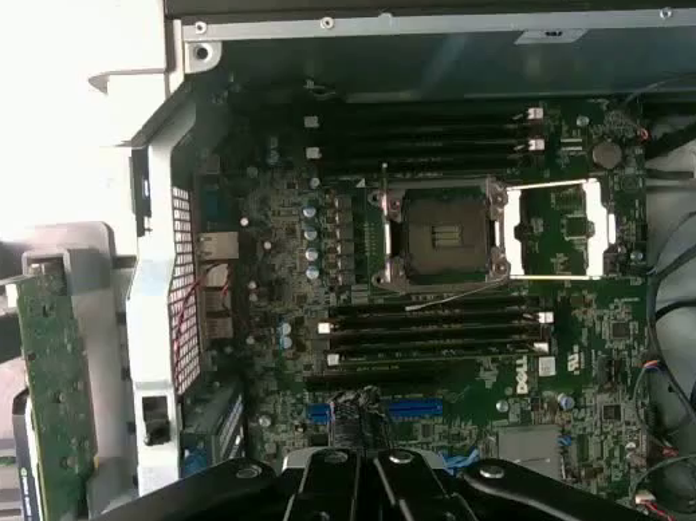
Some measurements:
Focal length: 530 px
If I drew a straight line from the empty processor socket at (x=443, y=236) to the surface at (x=421, y=502), how long would it be? Give it in millimeters. Number only.
280
If I drew a straight line from the surface at (x=138, y=347) to the surface at (x=641, y=407), how long would it be? Give it in millimeters. Number only.
342
If I drew a straight line from the surface at (x=248, y=394) to the surface at (x=525, y=102), how long would it be? Give it in millimeters. Number only.
272
